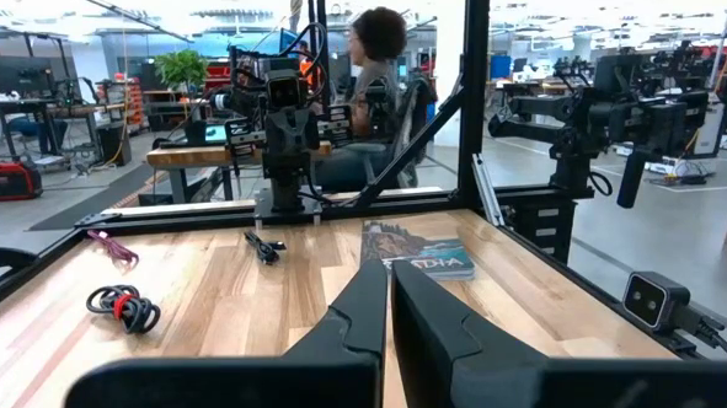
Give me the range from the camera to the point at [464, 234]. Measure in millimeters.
668
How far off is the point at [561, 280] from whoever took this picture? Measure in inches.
20.0
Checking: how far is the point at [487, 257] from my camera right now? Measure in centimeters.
58.2
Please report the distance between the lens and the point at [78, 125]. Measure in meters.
5.052
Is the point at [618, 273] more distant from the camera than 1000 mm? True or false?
True
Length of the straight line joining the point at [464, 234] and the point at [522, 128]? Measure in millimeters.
299
